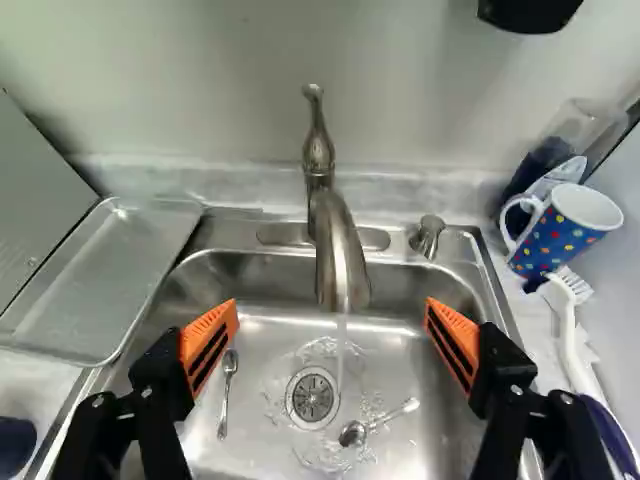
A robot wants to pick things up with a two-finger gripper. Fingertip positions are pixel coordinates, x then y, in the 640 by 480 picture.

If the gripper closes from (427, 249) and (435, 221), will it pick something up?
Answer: Yes

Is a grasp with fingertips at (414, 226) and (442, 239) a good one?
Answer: Yes

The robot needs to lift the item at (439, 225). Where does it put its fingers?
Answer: [[410, 228], [444, 241]]

